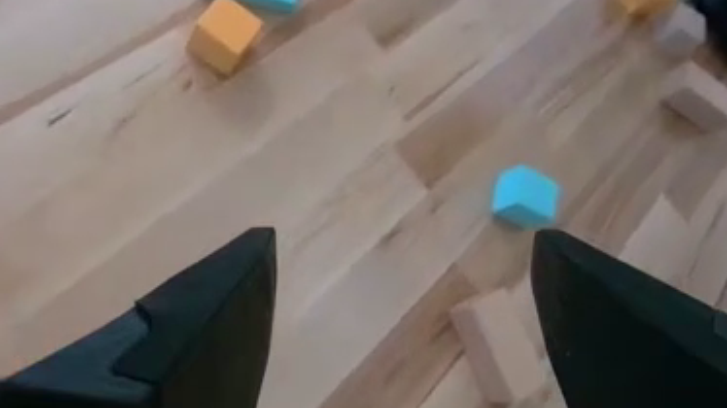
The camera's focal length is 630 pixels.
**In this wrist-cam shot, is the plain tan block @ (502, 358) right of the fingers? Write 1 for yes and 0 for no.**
1

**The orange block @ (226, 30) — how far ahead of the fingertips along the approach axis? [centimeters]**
26.8

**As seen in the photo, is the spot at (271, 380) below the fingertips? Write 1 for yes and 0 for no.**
1

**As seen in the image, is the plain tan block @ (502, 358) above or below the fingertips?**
below

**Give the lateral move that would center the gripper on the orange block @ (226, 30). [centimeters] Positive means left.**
8.7

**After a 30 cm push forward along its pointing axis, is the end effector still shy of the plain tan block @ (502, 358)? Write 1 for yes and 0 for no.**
0

